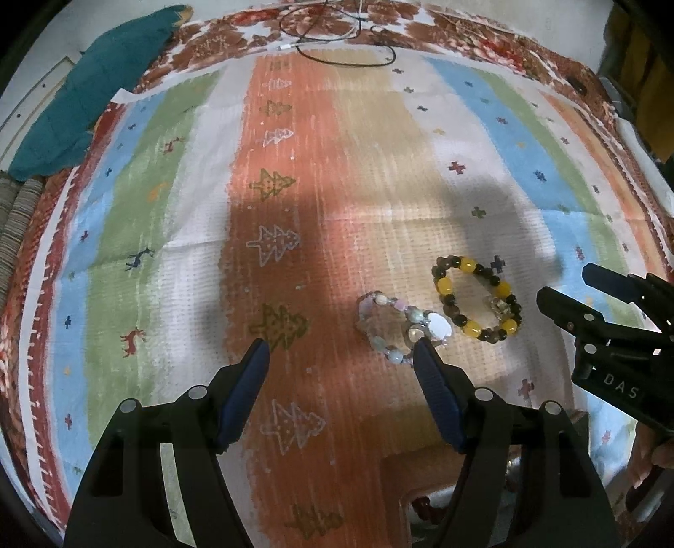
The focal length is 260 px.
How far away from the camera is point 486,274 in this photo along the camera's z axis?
0.650ft

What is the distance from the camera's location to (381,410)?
0.16 m

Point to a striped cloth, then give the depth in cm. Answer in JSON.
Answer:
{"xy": [294, 202], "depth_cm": 21.5}

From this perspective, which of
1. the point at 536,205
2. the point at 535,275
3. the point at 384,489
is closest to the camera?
the point at 384,489

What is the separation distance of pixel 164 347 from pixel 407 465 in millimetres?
203

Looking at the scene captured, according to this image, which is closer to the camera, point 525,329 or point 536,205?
point 525,329

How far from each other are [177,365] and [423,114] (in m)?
0.38

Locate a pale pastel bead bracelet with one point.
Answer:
(402, 331)

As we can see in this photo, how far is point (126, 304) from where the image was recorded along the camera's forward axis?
6.93 inches

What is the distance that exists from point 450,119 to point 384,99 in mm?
91

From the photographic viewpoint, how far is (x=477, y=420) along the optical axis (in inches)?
2.55

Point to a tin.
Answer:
(416, 501)

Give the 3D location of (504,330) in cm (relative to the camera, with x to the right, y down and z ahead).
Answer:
(13.3, 4.3, 17.9)

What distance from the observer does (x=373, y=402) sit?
0.529 feet

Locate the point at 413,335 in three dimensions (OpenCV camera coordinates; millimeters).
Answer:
(53, 42, 180)

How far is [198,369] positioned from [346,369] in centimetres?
10.9

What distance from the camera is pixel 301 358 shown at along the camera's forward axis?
6.64 inches

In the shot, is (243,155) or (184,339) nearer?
(184,339)

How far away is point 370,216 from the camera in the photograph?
21.4 cm

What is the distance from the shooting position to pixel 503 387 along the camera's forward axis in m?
0.17

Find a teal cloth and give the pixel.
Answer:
(92, 92)
